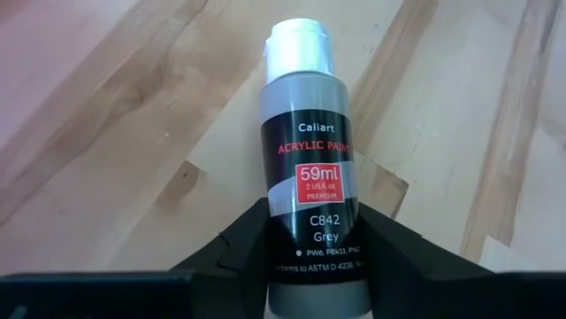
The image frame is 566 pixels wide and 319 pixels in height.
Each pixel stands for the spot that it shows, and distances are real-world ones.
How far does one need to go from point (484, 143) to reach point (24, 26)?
0.21m

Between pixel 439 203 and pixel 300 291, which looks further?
pixel 439 203

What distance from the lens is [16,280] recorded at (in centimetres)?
3.5

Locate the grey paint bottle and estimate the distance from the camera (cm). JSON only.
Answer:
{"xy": [309, 168], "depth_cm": 8.7}

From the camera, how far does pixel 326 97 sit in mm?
94

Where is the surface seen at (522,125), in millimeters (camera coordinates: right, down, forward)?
(131, -20, 156)

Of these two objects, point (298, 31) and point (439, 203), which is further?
point (439, 203)

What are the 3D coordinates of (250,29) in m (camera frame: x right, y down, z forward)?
(-0.016, -0.062, 0.133)

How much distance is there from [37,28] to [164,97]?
5.5cm

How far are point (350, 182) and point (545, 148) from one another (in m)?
0.14

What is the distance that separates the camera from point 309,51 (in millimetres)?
100

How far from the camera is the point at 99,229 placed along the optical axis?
0.10 meters

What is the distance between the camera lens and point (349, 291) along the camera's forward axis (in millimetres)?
79

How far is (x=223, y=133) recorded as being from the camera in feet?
0.38

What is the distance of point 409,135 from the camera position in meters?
0.14

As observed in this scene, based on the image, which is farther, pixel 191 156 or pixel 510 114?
pixel 510 114

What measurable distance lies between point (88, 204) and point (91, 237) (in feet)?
0.04

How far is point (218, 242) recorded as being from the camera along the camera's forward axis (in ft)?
0.24
